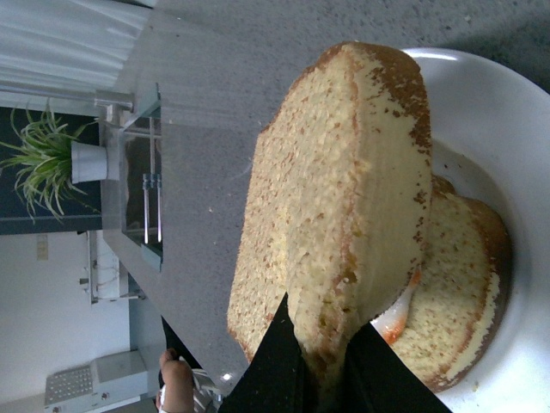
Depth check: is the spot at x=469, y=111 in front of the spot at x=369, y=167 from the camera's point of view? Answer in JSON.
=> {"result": false}
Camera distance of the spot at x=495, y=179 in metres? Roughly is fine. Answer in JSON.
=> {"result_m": 0.15}
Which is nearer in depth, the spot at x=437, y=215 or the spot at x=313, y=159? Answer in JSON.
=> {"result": "spot at x=313, y=159"}
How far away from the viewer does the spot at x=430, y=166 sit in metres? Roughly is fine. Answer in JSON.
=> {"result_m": 0.07}
